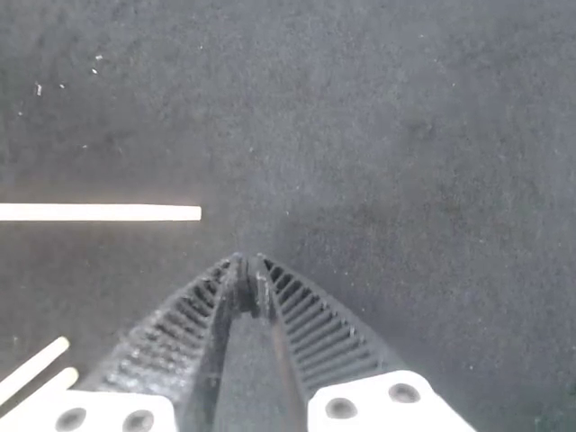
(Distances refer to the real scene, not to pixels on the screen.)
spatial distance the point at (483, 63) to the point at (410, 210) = 0.063 meters
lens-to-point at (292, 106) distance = 0.154 meters
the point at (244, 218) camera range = 0.149 meters
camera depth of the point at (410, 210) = 0.149 meters
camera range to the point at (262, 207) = 0.150 meters
